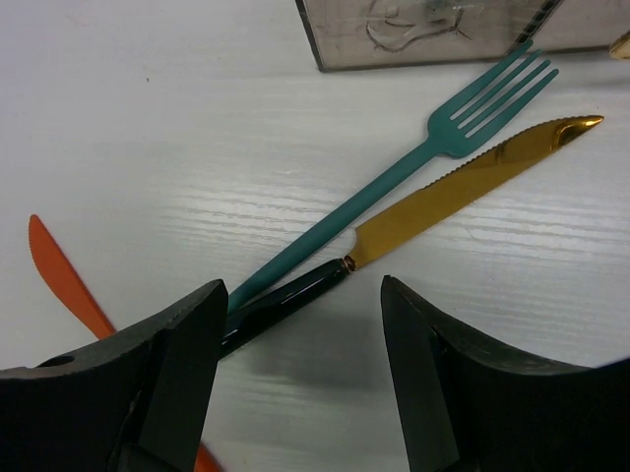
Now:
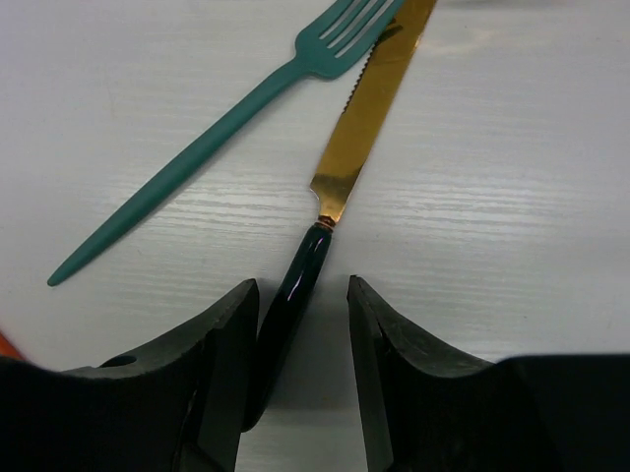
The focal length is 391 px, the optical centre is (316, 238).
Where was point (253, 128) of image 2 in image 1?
[382, 202]
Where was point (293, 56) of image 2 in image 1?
[426, 137]
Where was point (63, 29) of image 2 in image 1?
[210, 105]
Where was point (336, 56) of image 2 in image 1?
[466, 136]
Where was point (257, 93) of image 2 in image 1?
[389, 171]
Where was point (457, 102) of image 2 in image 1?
[589, 184]
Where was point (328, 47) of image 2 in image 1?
[459, 127]
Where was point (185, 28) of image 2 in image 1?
[321, 105]
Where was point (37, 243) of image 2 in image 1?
[178, 298]
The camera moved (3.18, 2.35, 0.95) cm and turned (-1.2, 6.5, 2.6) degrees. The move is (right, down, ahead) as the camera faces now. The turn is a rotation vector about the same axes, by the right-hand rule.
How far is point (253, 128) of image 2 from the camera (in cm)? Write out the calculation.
In image 1: (382, 202)
Lens distortion: small
Corrected for the turn = (382, 202) rotated by (1.2, -6.5, -2.6) degrees = (335, 192)
Disparity in x = 335 − 253 = 82 px
Pixels from centre = 335 − 316 = 19 px
Depth = (focal length × move right − pixels from centre × move ahead) / disparity = (391 × 3.18 − 19 × 0.95) / 82 = (1243.38 − 18.05) / 82 = 1225.33 / 82 = 14.9 cm
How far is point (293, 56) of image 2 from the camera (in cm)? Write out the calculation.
In image 1: (426, 137)
Lens distortion: small
Corrected for the turn = (426, 137) rotated by (1.2, -6.5, -2.6) degrees = (375, 127)
Disparity in x = 375 − 293 = 82 px
Pixels from centre = 375 − 316 = 59 px
Depth = (focal length × move right − pixels from centre × move ahead) / disparity = (391 × 3.18 − 59 × 0.95) / 82 = (1243.38 − 56.05) / 82 = 1187.33 / 82 = 14.5 cm
